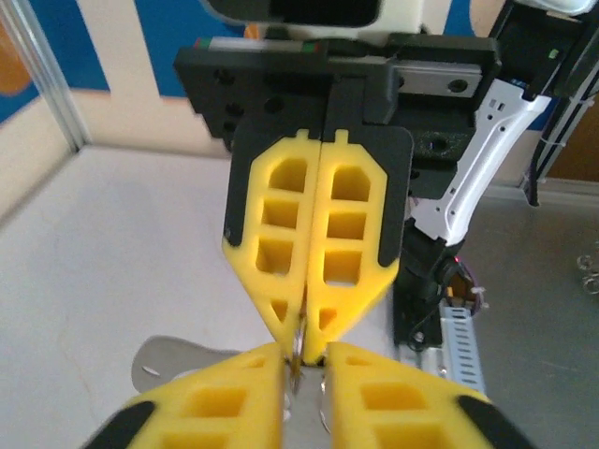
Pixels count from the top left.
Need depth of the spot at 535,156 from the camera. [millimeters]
713 millimeters

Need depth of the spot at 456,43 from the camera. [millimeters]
112 millimeters

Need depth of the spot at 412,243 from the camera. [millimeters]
485 millimeters

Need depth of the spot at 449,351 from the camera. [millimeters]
524 millimeters

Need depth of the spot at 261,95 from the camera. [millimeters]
120 millimeters

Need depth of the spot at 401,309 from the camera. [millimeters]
556 millimeters

